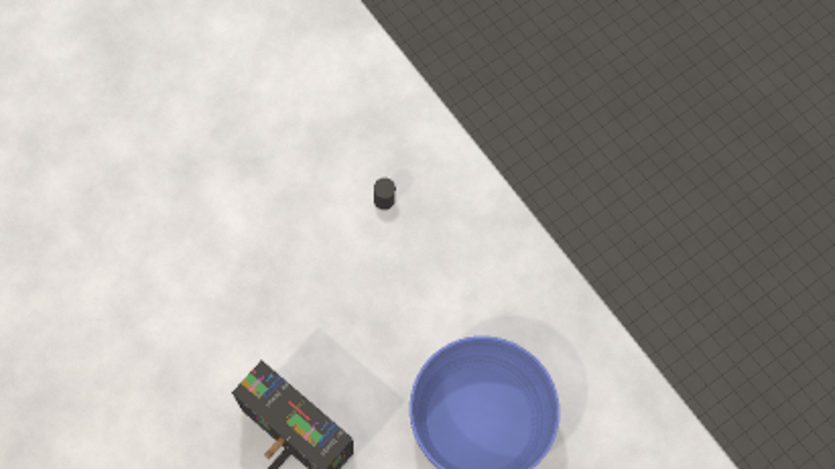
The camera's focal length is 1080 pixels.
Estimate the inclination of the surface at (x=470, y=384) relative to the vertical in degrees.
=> 90
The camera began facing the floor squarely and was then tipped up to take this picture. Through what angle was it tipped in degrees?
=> 21
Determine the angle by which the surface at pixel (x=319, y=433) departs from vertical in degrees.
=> 90
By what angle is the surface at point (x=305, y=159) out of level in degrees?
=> 0
